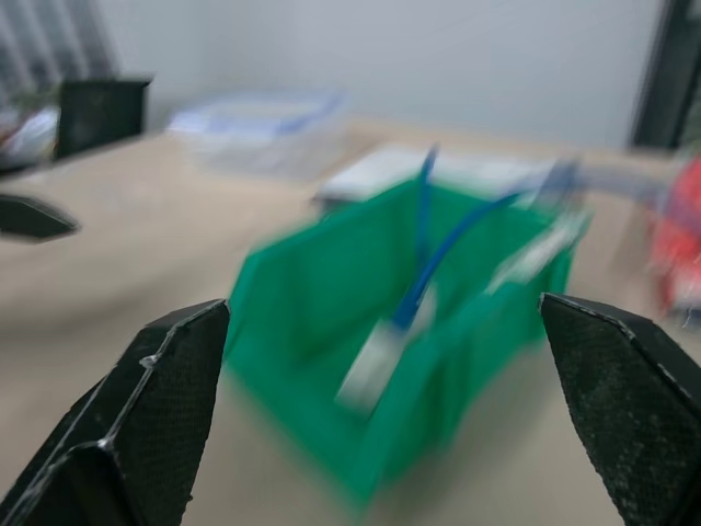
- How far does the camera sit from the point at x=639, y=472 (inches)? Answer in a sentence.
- The point at x=639, y=472 lies at roughly 3 inches from the camera.
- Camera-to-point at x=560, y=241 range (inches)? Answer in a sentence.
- The photo places the point at x=560, y=241 at a depth of 8 inches.
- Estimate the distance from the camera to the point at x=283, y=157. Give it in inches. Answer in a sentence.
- The point at x=283, y=157 lies at roughly 18 inches from the camera.
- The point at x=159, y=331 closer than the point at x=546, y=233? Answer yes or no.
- yes
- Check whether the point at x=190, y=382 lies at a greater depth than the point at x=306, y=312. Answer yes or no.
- no
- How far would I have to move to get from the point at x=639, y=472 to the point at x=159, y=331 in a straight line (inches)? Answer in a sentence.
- A straight line from the point at x=639, y=472 to the point at x=159, y=331 would be 3 inches long.
